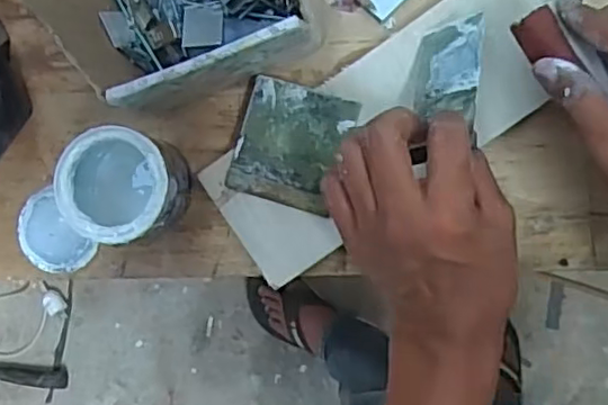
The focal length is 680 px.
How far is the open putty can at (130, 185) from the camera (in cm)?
45.2
